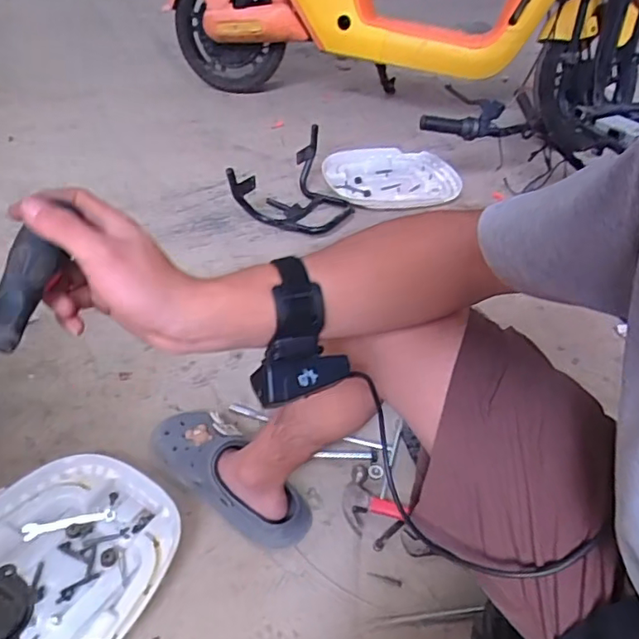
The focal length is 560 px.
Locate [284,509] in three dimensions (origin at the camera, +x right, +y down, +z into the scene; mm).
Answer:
(-48, 258, 763)

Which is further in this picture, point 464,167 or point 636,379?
point 464,167

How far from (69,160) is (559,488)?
1.42 meters

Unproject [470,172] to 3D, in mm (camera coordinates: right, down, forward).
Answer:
(443, -431, 1644)

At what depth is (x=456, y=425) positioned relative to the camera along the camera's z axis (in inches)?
18.94

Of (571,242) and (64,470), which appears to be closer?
(571,242)

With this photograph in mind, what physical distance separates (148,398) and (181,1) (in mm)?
1566

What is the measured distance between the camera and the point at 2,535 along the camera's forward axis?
73.3cm

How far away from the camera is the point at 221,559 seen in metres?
0.75

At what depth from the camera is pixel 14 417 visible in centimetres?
89.8

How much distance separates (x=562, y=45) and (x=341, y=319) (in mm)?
1433

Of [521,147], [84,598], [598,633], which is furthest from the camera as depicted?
[521,147]

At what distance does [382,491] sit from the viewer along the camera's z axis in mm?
836

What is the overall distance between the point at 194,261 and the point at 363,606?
0.77 m

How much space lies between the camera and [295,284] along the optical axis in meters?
0.39

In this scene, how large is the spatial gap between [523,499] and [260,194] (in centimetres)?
115.9

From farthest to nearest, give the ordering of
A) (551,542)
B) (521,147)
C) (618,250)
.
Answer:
(521,147) → (551,542) → (618,250)

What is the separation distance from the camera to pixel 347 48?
1781 millimetres

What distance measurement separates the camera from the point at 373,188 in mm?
1519

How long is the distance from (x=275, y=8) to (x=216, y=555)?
1696mm

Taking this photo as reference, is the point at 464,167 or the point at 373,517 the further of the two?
the point at 464,167

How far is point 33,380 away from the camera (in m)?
0.94

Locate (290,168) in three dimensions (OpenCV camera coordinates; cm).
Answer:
(-8.1, -43.0, 159.6)
